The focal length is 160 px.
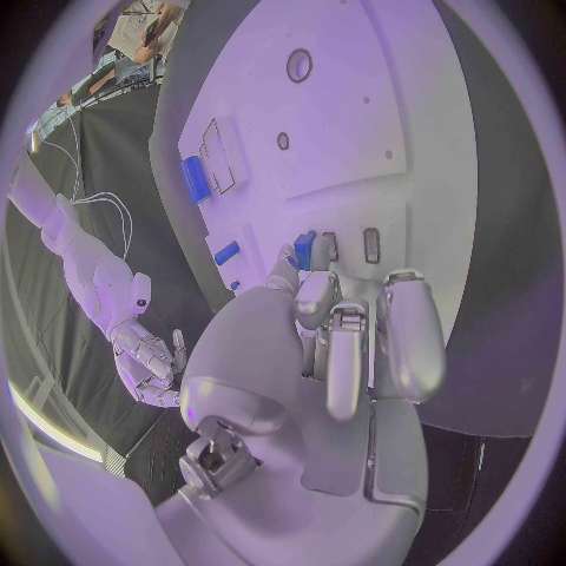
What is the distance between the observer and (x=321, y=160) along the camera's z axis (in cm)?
10.4

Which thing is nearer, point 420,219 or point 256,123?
point 420,219

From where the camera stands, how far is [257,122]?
12.1cm

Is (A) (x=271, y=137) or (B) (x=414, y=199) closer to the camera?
(B) (x=414, y=199)

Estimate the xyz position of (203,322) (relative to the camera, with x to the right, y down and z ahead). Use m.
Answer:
(-0.672, 0.245, 1.189)

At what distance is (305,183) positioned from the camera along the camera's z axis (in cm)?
12.2

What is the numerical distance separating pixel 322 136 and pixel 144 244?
1.116 m

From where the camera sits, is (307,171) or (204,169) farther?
(204,169)

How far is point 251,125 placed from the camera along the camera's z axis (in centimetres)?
12.8

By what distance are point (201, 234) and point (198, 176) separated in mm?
181

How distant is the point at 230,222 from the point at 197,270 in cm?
40.5

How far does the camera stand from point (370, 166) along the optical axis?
85mm

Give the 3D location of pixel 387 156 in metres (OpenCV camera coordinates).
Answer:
(0.063, -0.064, 0.075)

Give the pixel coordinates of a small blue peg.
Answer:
[302,250]

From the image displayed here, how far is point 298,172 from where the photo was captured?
0.121 metres

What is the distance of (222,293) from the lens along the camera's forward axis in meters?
0.459

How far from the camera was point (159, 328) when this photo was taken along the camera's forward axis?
944 millimetres

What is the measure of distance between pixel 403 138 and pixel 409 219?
4.5 cm
